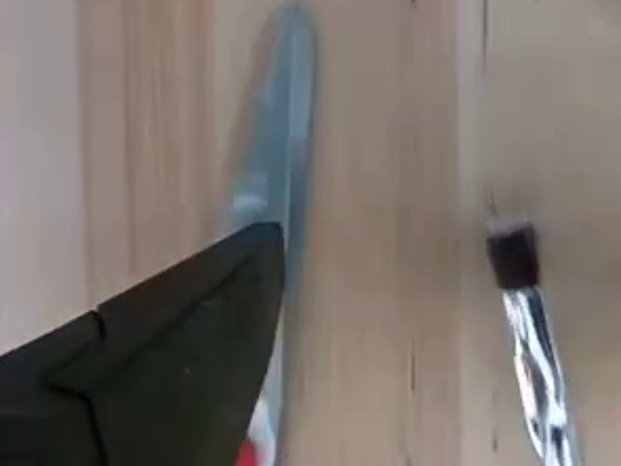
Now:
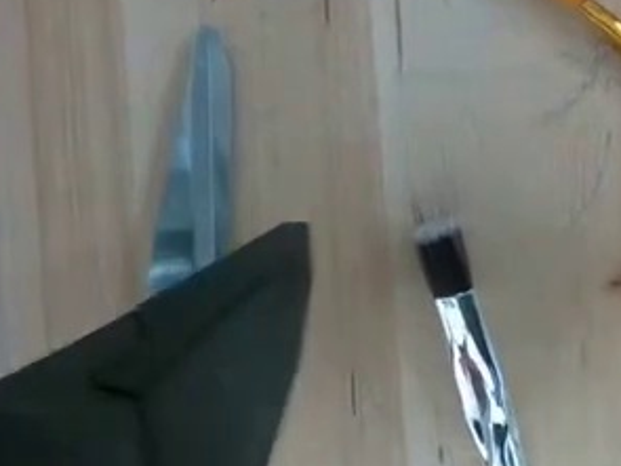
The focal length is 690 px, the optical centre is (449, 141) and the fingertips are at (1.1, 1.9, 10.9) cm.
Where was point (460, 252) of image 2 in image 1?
[531, 248]
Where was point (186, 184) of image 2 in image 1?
[264, 154]
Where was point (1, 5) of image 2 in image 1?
out of view
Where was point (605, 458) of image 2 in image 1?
out of view
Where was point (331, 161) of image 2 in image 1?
[407, 145]
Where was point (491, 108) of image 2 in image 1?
[575, 101]
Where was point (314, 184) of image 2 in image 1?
[389, 167]
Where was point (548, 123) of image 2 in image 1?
out of view
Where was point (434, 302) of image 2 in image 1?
[501, 295]
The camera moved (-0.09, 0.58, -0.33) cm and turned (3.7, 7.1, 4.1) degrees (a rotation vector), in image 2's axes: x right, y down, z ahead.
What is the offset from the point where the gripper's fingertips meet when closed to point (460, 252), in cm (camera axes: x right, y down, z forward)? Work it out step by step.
Match in image 1: (531, 248)
Lens distortion: small
With the camera's turn undone = (531, 248) rotated by (-3.7, -7.1, -4.1) degrees = (455, 290)
Parallax in y = 290 - 252 = 38 px
Pixels from centre = 290 - 141 = 149 px
Depth = (focal length · move down - pixels from centre · move ahead) / parallax = (690 · 0.58 - 149 · (-0.33)) / 38 = (400.2 - (-49.17)) / 38 = 449.37 / 38 = 11.8 cm
Right of the camera = (x - centre x) · depth / focal length = (460 - 449) · 11.8 / 690 = 0.2 cm
Down from the camera = (y - centre y) · depth / focal length = (252 - 141) · 11.8 / 690 = 1.9 cm
From the fingertips = (right, down, depth) - fingertips = (0.2, 1.9, 11.8) - (1.1, 1.9, 10.9) = (-0.9, 0.0, 0.9) cm
Between the fingers? maybe
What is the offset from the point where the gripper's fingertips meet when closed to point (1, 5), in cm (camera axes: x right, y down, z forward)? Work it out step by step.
Match in image 1: out of view, so can't triangulate
Depth by eye ≈ 12.2 cm
Right of the camera = (x - centre x) · depth / focal length = (1 - 449) · 12.2 / 690 = -7.9 cm
Down from the camera = (y - centre y) · depth / focal length = (5 - 141) · 12.2 / 690 = -2.4 cm
From the fingertips = (right, down, depth) - fingertips = (-7.9, -2.4, 12.2) - (1.1, 1.9, 10.9) = (-9.0, -4.3, 1.3) cm
Between the fingers? no
